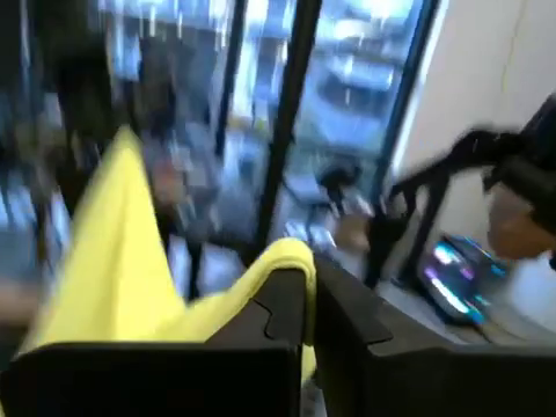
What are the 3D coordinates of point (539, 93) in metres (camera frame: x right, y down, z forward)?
(1.841, -0.814, 2.709)

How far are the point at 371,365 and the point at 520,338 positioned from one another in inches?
127.88

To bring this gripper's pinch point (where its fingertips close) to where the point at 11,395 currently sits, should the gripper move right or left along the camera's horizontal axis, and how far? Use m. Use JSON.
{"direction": "left", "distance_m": 0.032}

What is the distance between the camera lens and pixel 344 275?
0.09 metres

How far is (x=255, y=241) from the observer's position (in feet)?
2.46

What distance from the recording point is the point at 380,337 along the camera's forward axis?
0.06m

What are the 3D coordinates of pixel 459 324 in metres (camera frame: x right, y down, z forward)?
(1.279, 0.824, 2.683)

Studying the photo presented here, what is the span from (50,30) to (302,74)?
1.309 feet

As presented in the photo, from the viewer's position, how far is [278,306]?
73mm

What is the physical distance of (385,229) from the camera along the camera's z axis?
692mm

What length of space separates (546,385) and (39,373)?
0.05m

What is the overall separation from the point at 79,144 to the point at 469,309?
284.2cm

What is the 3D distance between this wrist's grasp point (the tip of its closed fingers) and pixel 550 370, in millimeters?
77

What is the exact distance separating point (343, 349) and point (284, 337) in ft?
0.04

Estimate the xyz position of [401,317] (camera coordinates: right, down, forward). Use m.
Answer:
(0.022, 0.020, 0.069)

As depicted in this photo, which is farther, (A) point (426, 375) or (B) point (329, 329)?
(B) point (329, 329)

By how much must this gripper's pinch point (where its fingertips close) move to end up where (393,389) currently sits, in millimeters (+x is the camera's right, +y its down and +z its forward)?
(8, 2, -64)

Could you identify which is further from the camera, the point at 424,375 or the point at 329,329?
the point at 329,329

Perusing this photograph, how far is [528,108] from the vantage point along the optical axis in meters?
2.75

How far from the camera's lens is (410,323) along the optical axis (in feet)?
0.22

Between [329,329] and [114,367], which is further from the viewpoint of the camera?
[329,329]

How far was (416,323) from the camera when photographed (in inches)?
2.65

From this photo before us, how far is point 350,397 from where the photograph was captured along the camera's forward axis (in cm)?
6.1

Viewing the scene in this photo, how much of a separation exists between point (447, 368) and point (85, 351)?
0.03 m
